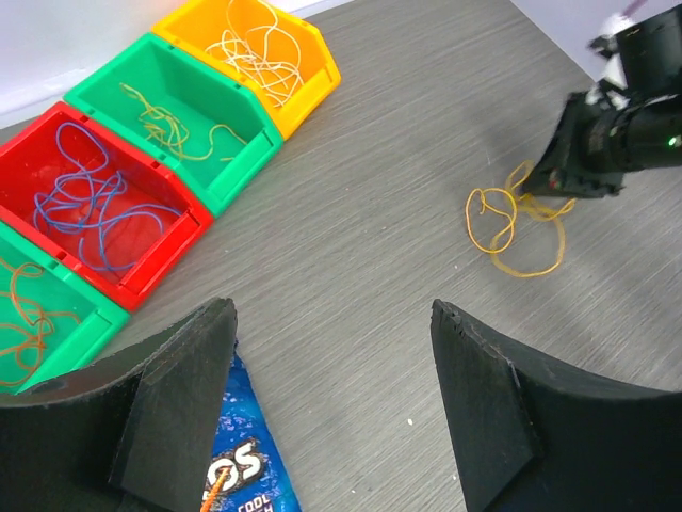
From the camera, how far is pixel (126,61) in centimetres? Return JSON. -> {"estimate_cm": 42.9}
So how far away from us is pixel (139,382) in this picture in centimetres? Return JSON. -> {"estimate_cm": 7.7}
Work out how far pixel (496,91) is from the camera's viewpoint. (in centimetres) Return JSON. -> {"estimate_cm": 57.5}
Depth of pixel (66,444) from the viewer in centimetres? Return JSON. -> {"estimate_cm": 5.6}
